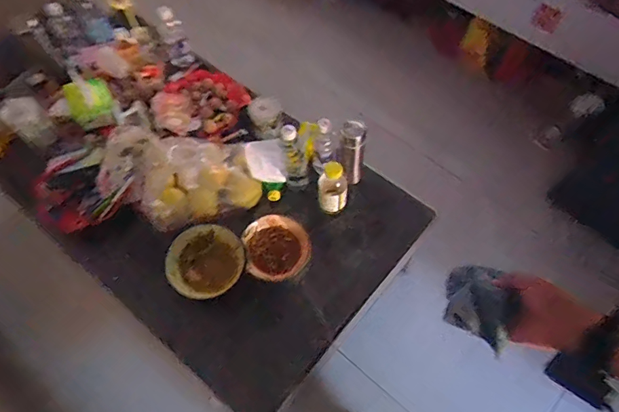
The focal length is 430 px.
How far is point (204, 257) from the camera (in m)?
1.008
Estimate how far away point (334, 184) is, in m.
1.017
